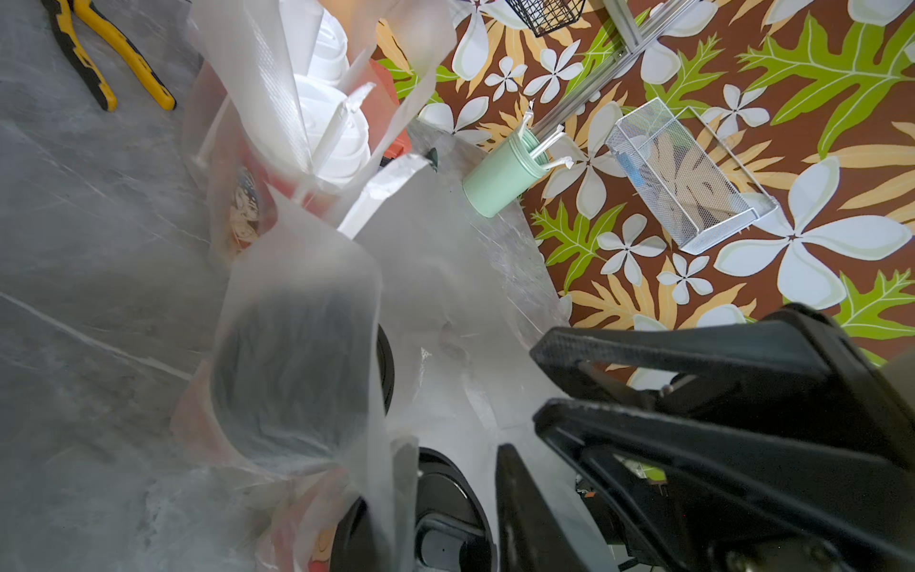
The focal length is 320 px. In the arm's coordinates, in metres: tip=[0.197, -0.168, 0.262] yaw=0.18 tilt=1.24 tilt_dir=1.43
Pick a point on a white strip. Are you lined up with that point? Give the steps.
White strip: at (77, 334)
Going straight down, the gripper lands at: (234, 512)
Offset right in the image ≈ -0.137 m
Offset up in the image ≈ 0.095 m
Image right, in the arm's axes = (cos(yaw), sin(yaw)) = (cos(0.18), sin(0.18)) = (0.984, 0.179)
Image up, in the arm's axes = (-sin(yaw), cos(yaw)) = (-0.179, 0.984)
Move = offset right × image right + offset up × image up = -0.137 × (0.984, 0.179) + 0.095 × (-0.179, 0.984) = (-0.152, 0.069) m
Target = tip + move = (0.197, -0.168) + (-0.152, 0.069) = (0.045, -0.099) m
Length of the move = √((-0.152)² + 0.069²) = 0.167 m
Lined up (within 0.02 m)? 0.167 ≥ 0.02, so no
